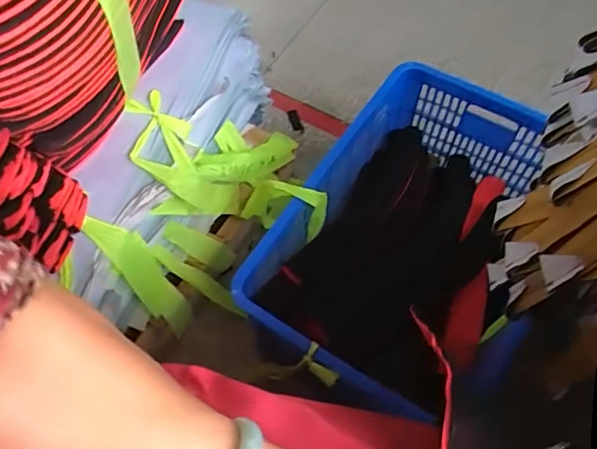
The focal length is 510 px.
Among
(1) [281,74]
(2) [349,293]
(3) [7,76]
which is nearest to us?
(3) [7,76]

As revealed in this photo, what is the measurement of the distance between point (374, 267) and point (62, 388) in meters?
0.853

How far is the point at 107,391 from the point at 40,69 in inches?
25.68

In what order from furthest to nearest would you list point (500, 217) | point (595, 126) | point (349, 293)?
1. point (349, 293)
2. point (500, 217)
3. point (595, 126)

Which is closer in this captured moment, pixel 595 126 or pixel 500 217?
pixel 595 126

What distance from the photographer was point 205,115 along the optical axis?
109.5 cm

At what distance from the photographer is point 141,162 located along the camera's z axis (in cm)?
94.5

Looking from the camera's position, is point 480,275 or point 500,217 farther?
point 480,275

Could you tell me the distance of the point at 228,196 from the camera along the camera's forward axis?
3.679 ft

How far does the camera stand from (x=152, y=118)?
1.004 m

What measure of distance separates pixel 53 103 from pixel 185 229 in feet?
1.114

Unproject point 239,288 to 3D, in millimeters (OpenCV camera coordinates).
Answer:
(-92, 101, 802)

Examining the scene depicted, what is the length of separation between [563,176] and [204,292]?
0.731 meters

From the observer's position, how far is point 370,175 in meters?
1.260

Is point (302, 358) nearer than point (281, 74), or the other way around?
point (302, 358)

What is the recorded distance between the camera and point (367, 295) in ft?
3.458

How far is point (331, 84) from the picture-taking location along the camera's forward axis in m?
1.565

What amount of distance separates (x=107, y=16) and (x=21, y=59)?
139mm

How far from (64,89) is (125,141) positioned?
0.204 metres

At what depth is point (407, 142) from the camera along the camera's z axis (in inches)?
46.75

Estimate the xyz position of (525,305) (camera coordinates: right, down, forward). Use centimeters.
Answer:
(24.9, 8.8, 56.2)

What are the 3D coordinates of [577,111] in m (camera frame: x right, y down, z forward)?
(0.286, -0.115, 0.525)

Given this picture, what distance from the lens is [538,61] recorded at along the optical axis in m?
1.468
